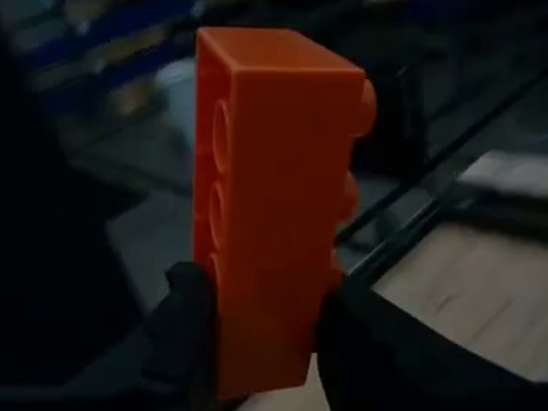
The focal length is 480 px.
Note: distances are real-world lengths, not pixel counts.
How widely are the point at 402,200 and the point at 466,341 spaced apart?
197.1cm

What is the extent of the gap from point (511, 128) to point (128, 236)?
7.317 ft

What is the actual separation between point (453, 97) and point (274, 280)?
3.393 metres

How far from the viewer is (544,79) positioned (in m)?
3.120

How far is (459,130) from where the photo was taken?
111.83 inches

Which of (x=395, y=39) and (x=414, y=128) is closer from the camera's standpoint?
(x=414, y=128)

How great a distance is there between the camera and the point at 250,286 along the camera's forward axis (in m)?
0.085

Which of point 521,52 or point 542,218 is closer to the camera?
point 542,218

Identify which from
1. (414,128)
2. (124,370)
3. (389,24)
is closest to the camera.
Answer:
(124,370)

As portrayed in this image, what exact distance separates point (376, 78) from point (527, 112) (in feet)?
3.323

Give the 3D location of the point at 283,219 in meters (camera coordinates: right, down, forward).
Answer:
(0.001, 0.002, 0.081)

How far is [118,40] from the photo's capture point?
13.717ft

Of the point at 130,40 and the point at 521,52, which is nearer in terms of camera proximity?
the point at 521,52

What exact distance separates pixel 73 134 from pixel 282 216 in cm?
467.9

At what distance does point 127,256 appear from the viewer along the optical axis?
8.540 ft

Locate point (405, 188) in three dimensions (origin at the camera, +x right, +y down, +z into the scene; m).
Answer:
(0.653, -0.085, 2.479)

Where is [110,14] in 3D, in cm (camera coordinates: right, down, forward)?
(-142.8, -167.3, 409.5)

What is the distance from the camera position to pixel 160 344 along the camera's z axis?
0.067m

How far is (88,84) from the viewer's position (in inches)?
166.68

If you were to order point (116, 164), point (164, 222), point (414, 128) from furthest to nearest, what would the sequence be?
point (116, 164)
point (164, 222)
point (414, 128)

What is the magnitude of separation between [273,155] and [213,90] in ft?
0.059

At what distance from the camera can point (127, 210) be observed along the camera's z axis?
124.93 inches

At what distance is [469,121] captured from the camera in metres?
2.904
